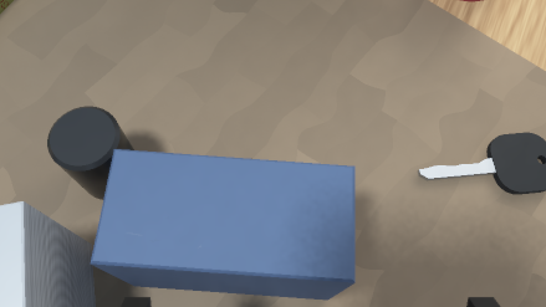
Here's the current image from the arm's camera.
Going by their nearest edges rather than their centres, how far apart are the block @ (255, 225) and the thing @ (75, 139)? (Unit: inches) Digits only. 0.3
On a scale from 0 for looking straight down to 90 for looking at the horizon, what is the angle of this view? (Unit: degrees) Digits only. 23
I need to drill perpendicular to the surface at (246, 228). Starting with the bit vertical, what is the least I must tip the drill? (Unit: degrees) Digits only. 0
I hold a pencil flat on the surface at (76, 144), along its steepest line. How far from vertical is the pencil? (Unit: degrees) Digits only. 90
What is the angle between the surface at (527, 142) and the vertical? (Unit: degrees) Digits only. 90
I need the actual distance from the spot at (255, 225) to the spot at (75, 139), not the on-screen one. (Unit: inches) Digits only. 2.9
